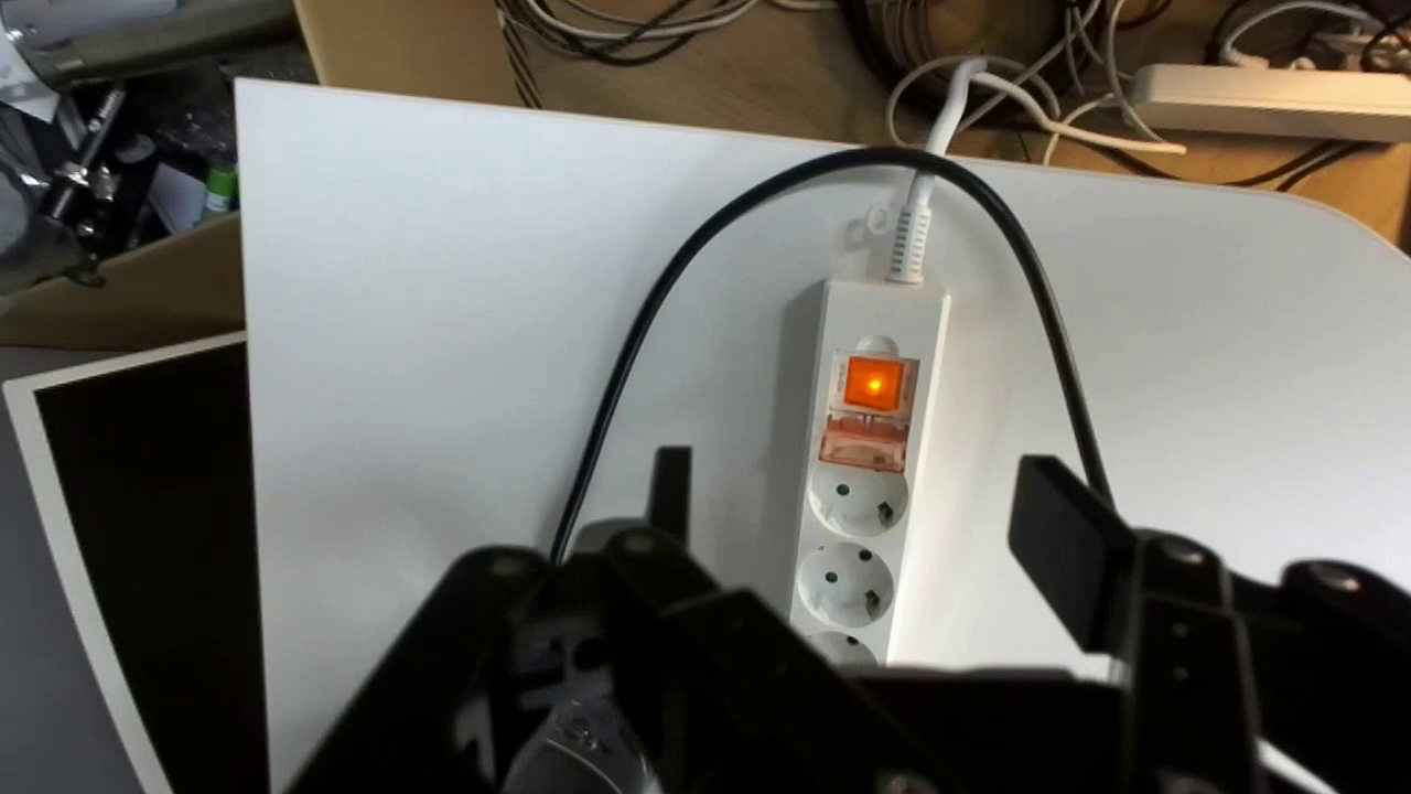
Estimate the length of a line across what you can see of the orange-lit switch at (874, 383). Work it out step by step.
True size: about 2.2 cm
Edges: (846, 380), (900, 387)
Size in the image = sqrt((900 - 846)^2 + (387 - 380)^2) = 54 px
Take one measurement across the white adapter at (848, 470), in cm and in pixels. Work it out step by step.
True size: about 4.6 cm
Edges: (806, 466), (918, 479)
Size in the image = sqrt((918 - 806)^2 + (479 - 466)^2) = 113 px
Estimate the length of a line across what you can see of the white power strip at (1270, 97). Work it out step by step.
True size: about 6.6 cm
Edges: (1268, 134), (1272, 70)
Size in the image = sqrt((1272 - 1268)^2 + (134 - 70)^2) = 64 px
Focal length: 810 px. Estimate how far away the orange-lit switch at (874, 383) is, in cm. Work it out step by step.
Distance from the camera = focal length * true size / size in the image = 810 * 2.2 / 54 = 33.0 cm
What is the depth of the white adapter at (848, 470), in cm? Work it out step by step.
Distance from the camera = focal length * true size / size in the image = 810 * 4.6 / 113 = 33.0 cm
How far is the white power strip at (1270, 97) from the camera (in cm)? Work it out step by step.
Distance from the camera = focal length * true size / size in the image = 810 * 6.6 / 64 = 83.5 cm
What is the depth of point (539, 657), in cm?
11.2
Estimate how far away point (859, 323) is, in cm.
31.8
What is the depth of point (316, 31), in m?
0.64
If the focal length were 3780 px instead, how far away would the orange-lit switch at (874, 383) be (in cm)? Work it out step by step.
Distance from the camera = focal length * true size / size in the image = 3780 * 2.2 / 54 = 154.0 cm
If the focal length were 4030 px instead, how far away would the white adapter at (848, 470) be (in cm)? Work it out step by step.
Distance from the camera = focal length * true size / size in the image = 4030 * 4.6 / 113 = 164.1 cm
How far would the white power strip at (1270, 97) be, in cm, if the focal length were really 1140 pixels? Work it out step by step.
Distance from the camera = focal length * true size / size in the image = 1140 * 6.6 / 64 = 117.6 cm
